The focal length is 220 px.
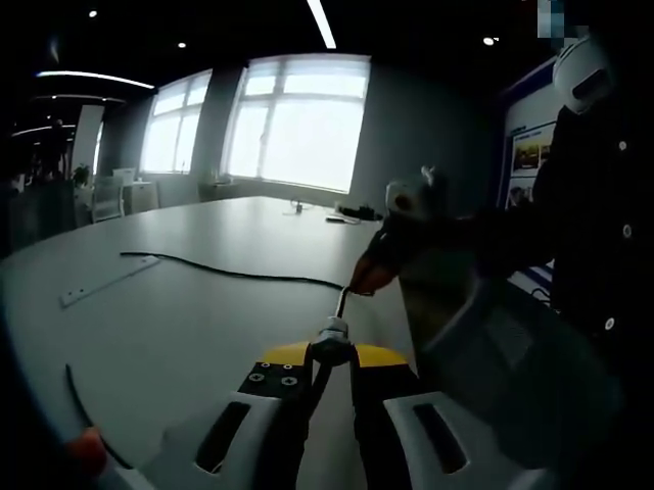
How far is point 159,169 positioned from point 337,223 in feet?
13.093

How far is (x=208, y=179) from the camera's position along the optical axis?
2.599 metres

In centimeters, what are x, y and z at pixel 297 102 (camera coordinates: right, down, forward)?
(-42.1, -184.2, 229.6)

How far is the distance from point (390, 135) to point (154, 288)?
2.390 m

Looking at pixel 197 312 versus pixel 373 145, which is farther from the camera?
pixel 373 145

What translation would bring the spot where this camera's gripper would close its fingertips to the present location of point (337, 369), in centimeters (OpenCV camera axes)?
(0.6, 10.4, 13.8)

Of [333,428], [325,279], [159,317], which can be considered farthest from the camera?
[325,279]

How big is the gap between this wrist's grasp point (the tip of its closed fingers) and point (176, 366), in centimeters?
22.3

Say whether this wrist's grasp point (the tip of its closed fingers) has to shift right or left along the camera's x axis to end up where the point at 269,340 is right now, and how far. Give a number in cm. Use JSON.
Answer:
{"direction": "left", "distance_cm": 9.3}

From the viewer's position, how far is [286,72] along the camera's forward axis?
2.209 m

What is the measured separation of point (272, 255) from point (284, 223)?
462 mm

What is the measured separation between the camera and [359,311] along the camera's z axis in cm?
40.3

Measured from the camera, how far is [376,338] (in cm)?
33.0

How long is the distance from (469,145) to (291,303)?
248.4 centimetres

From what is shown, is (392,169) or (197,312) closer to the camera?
(197,312)

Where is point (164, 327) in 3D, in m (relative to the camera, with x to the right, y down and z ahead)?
(-0.249, 0.120, 0.235)

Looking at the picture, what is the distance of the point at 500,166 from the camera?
164.6cm

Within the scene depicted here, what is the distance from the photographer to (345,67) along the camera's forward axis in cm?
203.0

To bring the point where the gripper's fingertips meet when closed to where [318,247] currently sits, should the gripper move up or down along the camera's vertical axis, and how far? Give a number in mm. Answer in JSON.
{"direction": "up", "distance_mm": 56}

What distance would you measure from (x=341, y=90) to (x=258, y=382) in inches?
112.27

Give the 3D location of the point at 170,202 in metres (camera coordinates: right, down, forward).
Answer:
(-1.285, -0.353, 1.354)

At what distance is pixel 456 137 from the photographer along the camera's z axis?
1.860 m

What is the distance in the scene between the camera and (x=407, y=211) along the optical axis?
11.23 inches

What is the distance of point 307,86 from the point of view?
7.252 ft

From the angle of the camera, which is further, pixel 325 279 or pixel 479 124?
pixel 479 124

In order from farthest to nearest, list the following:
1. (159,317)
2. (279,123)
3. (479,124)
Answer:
(279,123) → (479,124) → (159,317)

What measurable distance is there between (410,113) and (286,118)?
4.973ft
